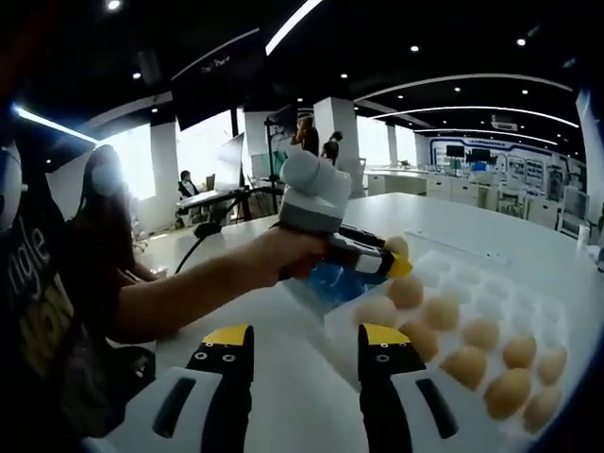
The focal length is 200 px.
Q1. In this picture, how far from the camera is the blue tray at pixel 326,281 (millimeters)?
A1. It's about 258 millimeters away.

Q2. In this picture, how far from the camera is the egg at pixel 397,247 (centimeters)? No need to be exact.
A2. It's roughly 24 centimeters from the lens.

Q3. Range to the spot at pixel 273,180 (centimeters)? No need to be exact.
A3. That's 193 centimeters.

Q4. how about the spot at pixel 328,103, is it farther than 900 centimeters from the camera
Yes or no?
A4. No.

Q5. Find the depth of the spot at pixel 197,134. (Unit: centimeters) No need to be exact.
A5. The spot at pixel 197,134 sits about 371 centimeters away.

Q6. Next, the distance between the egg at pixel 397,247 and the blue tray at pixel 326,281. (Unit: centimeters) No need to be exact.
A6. 11 centimeters

